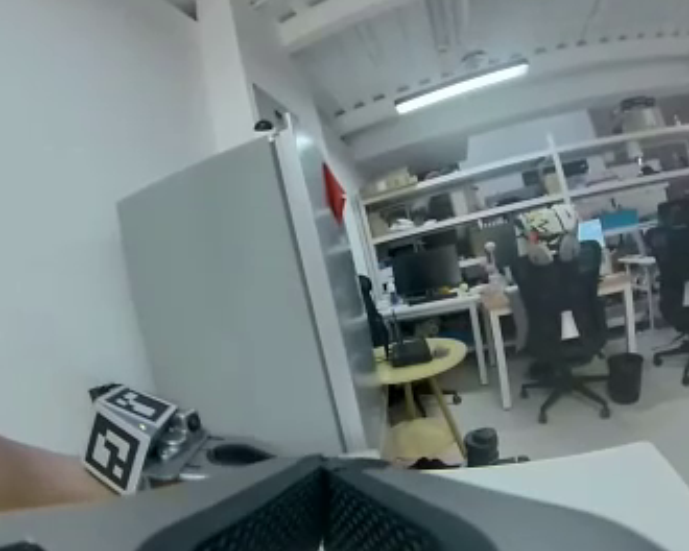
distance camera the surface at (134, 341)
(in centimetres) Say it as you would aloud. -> Eighty-two centimetres
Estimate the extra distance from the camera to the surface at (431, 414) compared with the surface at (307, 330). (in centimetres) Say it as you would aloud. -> One hundred thirty-eight centimetres
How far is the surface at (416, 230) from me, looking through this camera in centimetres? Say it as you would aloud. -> Three hundred twenty-three centimetres
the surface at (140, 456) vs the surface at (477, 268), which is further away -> The surface at (477, 268)
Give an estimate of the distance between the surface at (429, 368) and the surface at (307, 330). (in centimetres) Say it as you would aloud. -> Seventy-five centimetres
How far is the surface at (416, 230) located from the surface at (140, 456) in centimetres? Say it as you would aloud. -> Three hundred twenty-three centimetres
